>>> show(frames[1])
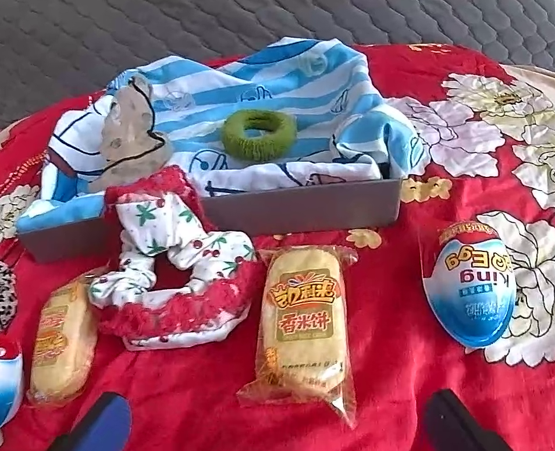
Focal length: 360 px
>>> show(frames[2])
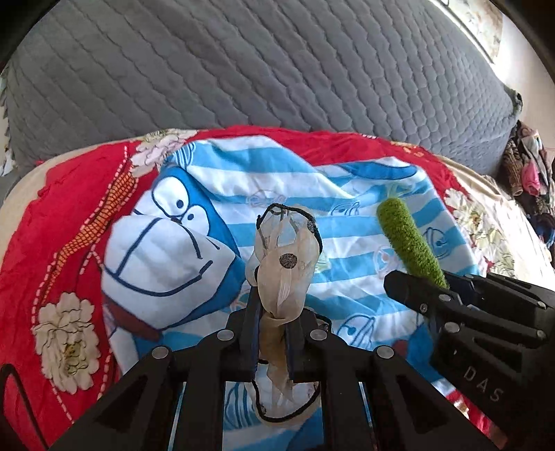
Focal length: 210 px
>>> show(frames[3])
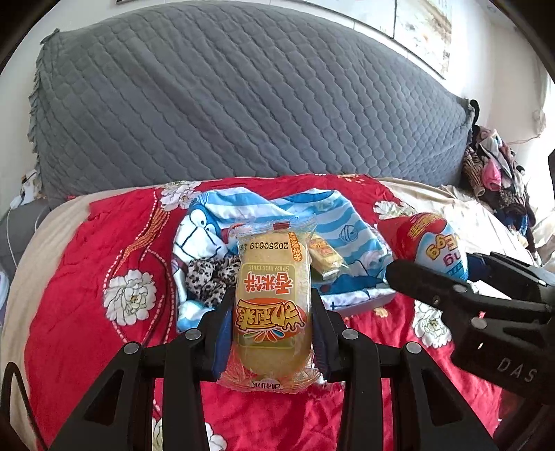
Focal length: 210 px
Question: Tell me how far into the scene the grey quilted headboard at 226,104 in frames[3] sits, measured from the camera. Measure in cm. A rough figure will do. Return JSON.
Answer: {"value_cm": 48}

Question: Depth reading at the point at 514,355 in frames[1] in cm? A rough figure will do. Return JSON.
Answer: {"value_cm": 15}

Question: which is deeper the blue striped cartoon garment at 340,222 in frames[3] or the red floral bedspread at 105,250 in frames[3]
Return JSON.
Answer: {"value": "blue striped cartoon garment"}

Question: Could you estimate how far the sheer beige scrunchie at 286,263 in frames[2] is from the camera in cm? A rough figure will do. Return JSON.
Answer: {"value_cm": 10}

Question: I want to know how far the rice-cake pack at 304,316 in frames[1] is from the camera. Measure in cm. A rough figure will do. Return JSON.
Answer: {"value_cm": 16}

